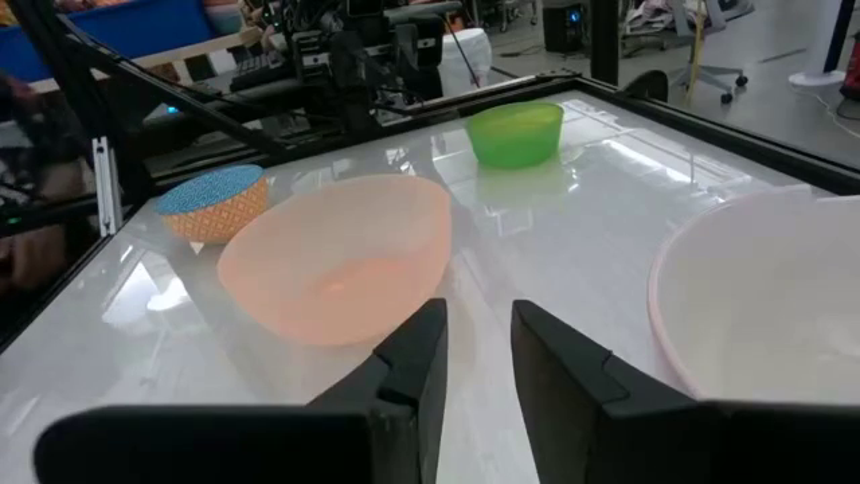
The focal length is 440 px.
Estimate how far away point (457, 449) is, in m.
0.236
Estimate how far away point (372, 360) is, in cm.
7.2
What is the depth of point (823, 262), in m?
0.191
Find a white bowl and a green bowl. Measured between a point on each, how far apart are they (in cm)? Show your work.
White bowl: at (784, 343), depth: about 19.9 cm
Green bowl: at (520, 147), depth: about 51.0 cm
Difference across the image: about 17.0 cm
Depth difference = 51.0 - 19.9 = 31.1 cm
Distance = sqrt(difference across the image^2 + depth difference^2) = sqrt(17.0^2 + 31.1^2) = 35.4 cm
